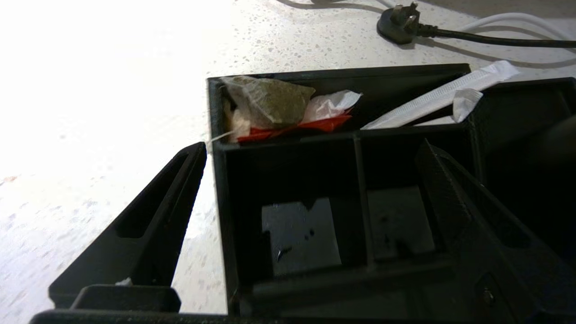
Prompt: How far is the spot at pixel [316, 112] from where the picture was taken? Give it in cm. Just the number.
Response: 16.6

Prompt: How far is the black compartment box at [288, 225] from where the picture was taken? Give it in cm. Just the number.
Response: 22.0

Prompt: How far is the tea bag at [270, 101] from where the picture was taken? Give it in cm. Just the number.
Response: 14.4

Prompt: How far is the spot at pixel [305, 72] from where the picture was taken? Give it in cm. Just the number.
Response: 16.5

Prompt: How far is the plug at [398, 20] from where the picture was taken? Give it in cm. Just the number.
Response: 27.7

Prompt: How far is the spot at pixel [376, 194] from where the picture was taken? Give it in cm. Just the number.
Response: 23.5

